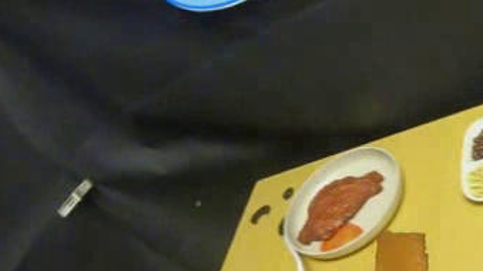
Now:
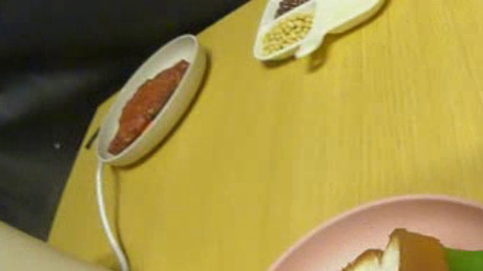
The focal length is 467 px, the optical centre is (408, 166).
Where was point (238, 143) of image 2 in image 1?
[455, 265]
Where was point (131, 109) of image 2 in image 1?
[323, 206]
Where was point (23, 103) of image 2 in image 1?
[173, 161]
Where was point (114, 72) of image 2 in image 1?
[275, 153]
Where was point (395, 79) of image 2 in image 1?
out of view
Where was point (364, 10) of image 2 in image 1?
out of view
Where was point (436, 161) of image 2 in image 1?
out of view
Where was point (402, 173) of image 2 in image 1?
out of view
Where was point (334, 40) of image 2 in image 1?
out of view
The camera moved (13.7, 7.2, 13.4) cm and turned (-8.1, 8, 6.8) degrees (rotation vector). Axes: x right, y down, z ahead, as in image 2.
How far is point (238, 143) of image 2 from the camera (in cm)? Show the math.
Match in image 1: (455, 265)
Lens distortion: too large to triangulate
Estimated depth ~ 38.3 cm
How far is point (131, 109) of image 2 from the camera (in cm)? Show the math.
Match in image 1: (323, 206)
Lens distortion: too large to triangulate
Estimated depth ~ 51.9 cm
